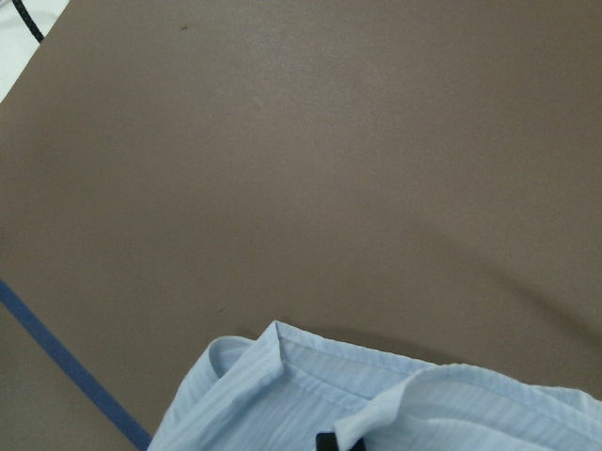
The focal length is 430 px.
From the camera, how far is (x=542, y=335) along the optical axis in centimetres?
18.5

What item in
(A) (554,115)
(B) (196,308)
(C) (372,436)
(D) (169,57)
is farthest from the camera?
(D) (169,57)

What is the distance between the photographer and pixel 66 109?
0.259 meters

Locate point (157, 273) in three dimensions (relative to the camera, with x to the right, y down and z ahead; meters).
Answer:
(-0.076, 0.026, 0.230)

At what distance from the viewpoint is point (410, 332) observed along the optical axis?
19.8cm

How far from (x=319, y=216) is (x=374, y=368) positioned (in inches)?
2.98

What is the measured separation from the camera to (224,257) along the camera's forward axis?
0.222 metres

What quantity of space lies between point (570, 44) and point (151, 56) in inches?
8.39

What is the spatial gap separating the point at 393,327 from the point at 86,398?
0.551 feet

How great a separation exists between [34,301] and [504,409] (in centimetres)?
24.8

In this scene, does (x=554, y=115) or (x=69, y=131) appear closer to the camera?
(x=554, y=115)

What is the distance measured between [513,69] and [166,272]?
195 millimetres

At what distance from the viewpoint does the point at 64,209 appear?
0.250 meters

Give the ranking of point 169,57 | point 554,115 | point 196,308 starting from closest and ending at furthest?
point 554,115 < point 196,308 < point 169,57

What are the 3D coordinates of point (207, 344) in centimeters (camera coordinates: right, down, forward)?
(-4.8, 6.1, 22.0)

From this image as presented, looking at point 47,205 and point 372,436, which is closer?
point 372,436

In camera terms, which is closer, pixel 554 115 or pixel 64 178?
pixel 554 115

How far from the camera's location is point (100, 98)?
25.4cm

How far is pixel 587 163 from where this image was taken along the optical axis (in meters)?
0.186

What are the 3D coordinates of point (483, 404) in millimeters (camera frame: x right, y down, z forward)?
(73, 73, 176)

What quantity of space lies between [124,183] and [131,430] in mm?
132

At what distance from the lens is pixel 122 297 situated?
0.233 metres

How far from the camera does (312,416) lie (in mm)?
204
